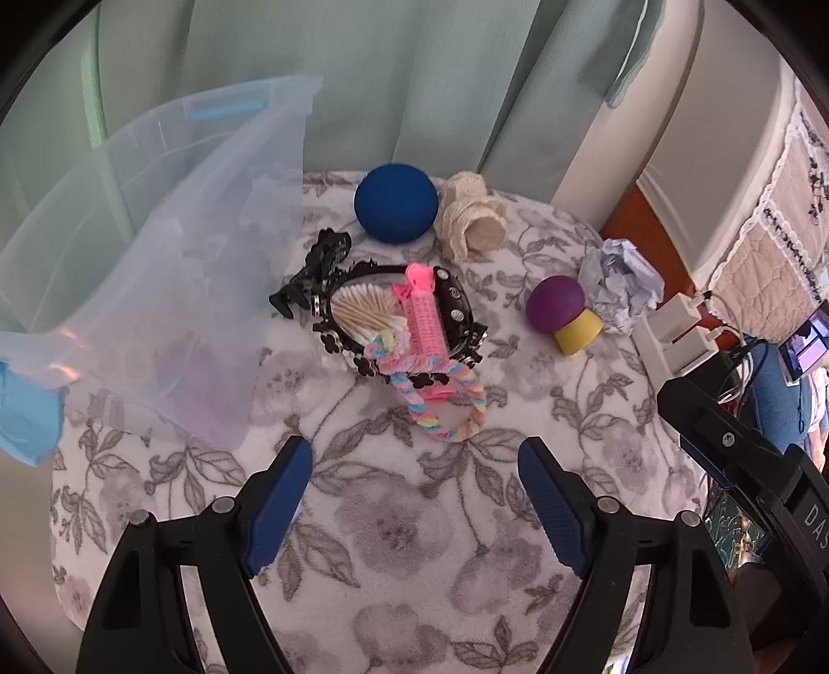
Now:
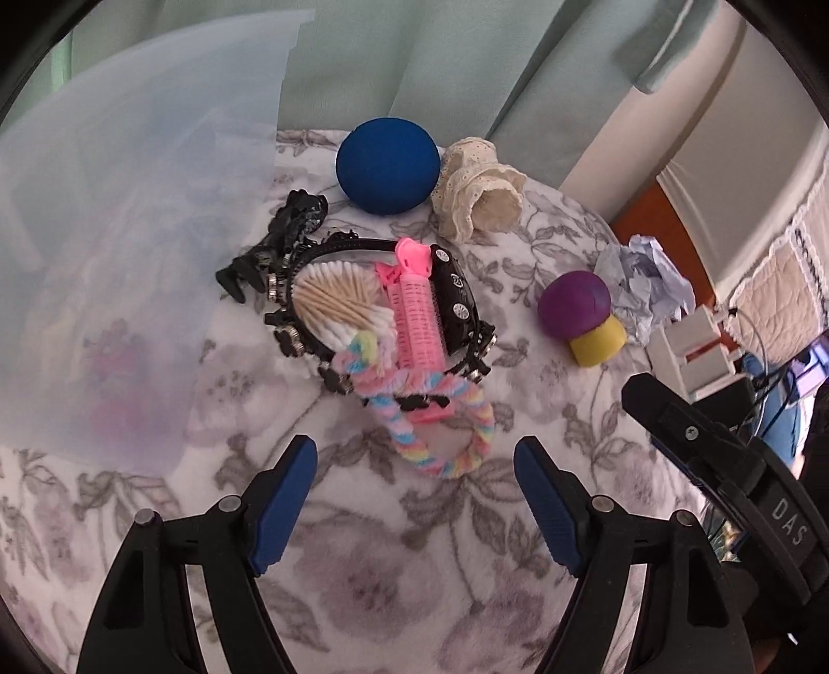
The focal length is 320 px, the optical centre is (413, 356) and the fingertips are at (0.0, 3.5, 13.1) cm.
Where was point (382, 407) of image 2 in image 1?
[399, 383]
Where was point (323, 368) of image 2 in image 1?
[357, 358]
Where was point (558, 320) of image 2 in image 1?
[541, 318]
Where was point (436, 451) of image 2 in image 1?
[444, 421]
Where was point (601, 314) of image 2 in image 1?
[574, 310]
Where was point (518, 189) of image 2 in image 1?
[502, 214]
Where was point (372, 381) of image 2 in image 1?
[391, 362]
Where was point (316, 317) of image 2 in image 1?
[349, 325]
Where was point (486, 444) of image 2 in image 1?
[481, 413]
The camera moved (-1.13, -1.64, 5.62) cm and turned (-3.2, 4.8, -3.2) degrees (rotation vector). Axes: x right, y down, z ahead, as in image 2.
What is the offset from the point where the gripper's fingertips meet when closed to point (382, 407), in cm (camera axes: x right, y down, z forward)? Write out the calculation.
Same point in image 1: (399, 383)
Lens distortion: small
Corrected for the turn = (399, 383) rotated by (3.2, -4.8, 3.2) degrees = (371, 364)
Shift in y = 364 - 407 = -43 px
Pixels from centre = 364 - 356 = 8 px
Depth = (focal length * move down - pixels from centre * move ahead) / shift = (320 * (-1.64) - 8 * 5.62) / (-43) = (-524.8 - 44.96) / (-43) = -569.76 / (-43) = 13.3 cm
Right of the camera = (x - centre x) * depth / focal length = (382 - 413) * 13.3 / 320 = -1.3 cm
Down from the camera = (y - centre y) * depth / focal length = (407 - 356) * 13.3 / 320 = 2.1 cm
From the fingertips = (right, down, depth) - fingertips = (-1.3, 2.1, 13.3) - (0.0, 3.5, 13.1) = (-1.3, -1.4, 0.2) cm
Between the fingers? maybe
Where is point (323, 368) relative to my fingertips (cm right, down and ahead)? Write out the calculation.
Same point in image 1: (357, 358)
Lens distortion: small
Corrected for the turn = (357, 358) rotated by (3.2, -4.8, 3.2) degrees = (329, 336)
Shift in y = 336 - 368 = -32 px
Pixels from centre = 336 - 356 = -20 px
Depth = (focal length * move down - pixels from centre * move ahead) / shift = (320 * (-1.64) - (-20) * 5.62) / (-32) = (-524.8 - (-112.4)) / (-32) = -412.4 / (-32) = 12.9 cm
Right of the camera = (x - centre x) * depth / focal length = (323 - 413) * 12.9 / 320 = -3.6 cm
Down from the camera = (y - centre y) * depth / focal length = (368 - 356) * 12.9 / 320 = 0.5 cm
From the fingertips = (right, down, depth) - fingertips = (-3.6, 0.5, 12.9) - (0.0, 3.5, 13.1) = (-3.6, -3.0, -0.2) cm
Between the fingers? no
